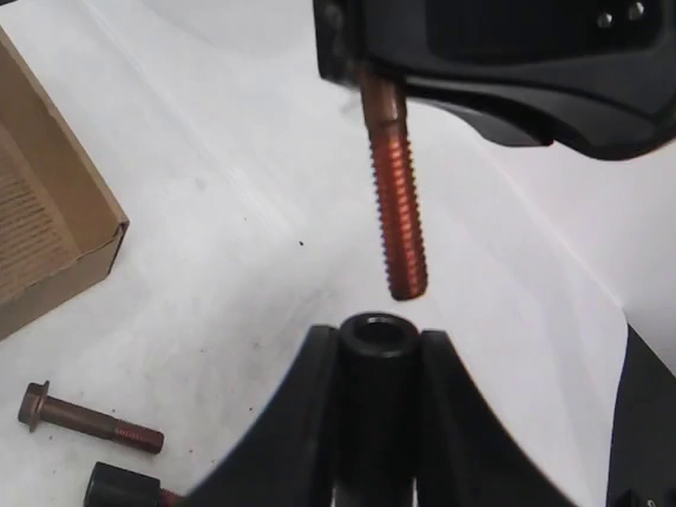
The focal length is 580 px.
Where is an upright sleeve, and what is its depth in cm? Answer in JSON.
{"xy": [380, 407], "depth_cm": 9.7}
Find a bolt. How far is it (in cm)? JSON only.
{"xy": [393, 206], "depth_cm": 10.3}
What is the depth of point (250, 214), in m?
0.378
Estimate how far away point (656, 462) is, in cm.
45.8
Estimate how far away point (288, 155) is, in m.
0.432
